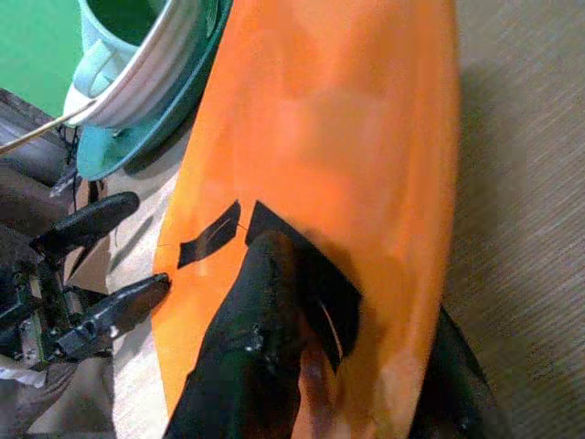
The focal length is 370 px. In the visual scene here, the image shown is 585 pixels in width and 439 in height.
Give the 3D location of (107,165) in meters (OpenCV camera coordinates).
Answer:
(-0.160, -0.043, 0.316)

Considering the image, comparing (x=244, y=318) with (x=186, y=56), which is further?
(x=186, y=56)

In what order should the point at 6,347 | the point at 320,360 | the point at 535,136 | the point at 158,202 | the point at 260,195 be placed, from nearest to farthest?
the point at 320,360
the point at 535,136
the point at 260,195
the point at 6,347
the point at 158,202

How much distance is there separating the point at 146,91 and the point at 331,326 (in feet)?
0.693

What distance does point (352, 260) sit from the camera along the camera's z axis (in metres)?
0.084

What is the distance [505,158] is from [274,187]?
0.234 ft

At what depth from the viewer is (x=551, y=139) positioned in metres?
0.100

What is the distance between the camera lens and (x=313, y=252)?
0.096 metres

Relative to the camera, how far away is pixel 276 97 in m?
0.138

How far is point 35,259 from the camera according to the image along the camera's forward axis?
235mm

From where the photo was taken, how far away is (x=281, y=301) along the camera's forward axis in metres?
0.066

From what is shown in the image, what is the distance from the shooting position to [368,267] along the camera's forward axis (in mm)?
79

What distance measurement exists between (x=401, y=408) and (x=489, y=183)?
0.074m

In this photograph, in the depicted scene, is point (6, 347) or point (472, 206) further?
point (6, 347)

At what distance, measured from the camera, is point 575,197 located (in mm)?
91

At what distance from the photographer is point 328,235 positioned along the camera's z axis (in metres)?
0.094

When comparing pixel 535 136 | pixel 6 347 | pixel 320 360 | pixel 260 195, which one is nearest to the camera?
pixel 320 360

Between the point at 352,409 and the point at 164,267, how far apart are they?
188 millimetres

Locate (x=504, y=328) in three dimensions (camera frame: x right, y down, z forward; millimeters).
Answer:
(52, 28, 91)

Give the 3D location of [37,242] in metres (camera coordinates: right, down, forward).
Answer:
(-0.167, 0.018, 0.240)

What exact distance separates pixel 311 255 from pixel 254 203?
0.047 meters

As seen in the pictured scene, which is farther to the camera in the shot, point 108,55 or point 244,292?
point 108,55

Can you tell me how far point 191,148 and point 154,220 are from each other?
74mm
